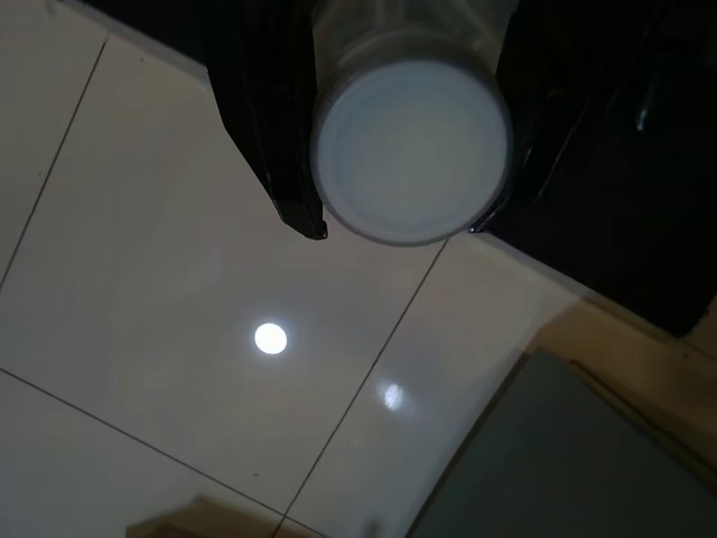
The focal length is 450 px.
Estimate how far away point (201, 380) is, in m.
0.775
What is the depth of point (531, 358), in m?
0.702
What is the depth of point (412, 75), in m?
0.068
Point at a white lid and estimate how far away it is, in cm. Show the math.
Location: (411, 137)
Opposite edges: (314, 152), (508, 152)
Span in pixels = 508 - 314 = 194 px
Actual span: about 3.3 cm
Depth = focal length * actual span / span in pixels = 450 * 3.3 / 194 = 7.7 cm
